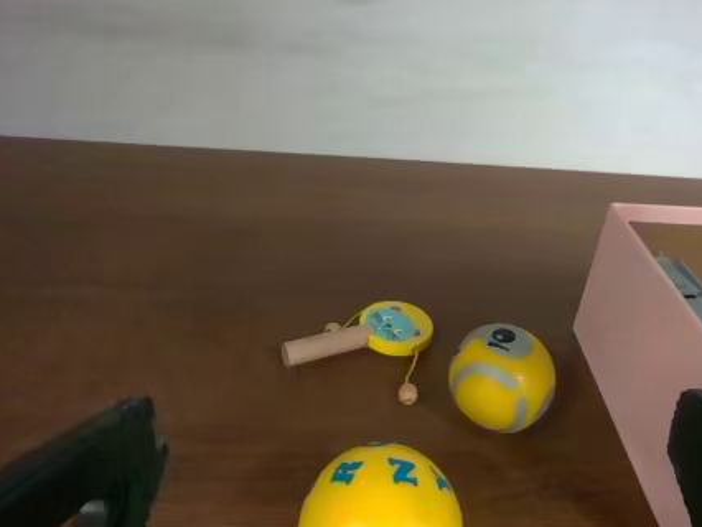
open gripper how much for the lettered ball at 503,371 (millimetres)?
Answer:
53 mm
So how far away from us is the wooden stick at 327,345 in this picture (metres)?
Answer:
0.331 m
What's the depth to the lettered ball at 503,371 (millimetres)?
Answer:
273 mm
